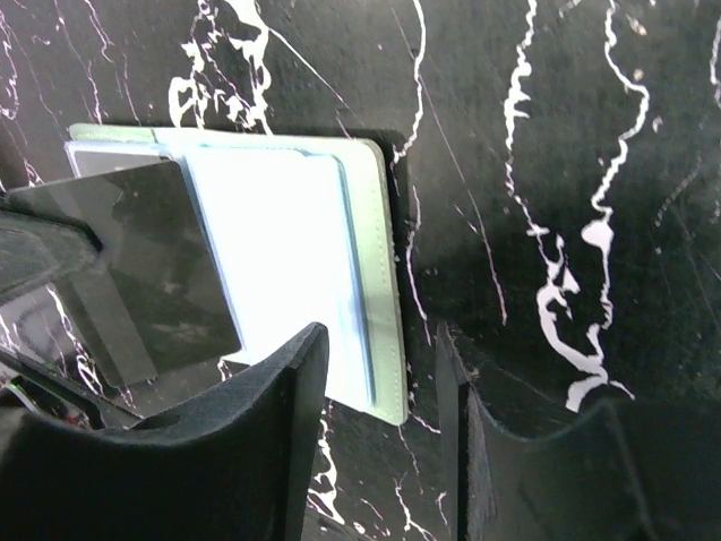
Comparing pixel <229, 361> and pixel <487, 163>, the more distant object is pixel <229, 361>.
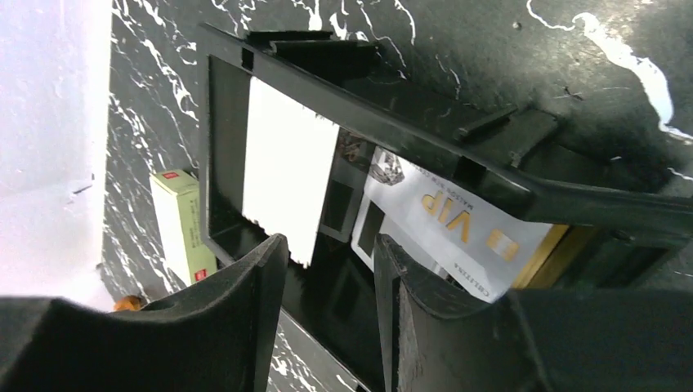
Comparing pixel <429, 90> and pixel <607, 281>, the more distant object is pixel <429, 90>.
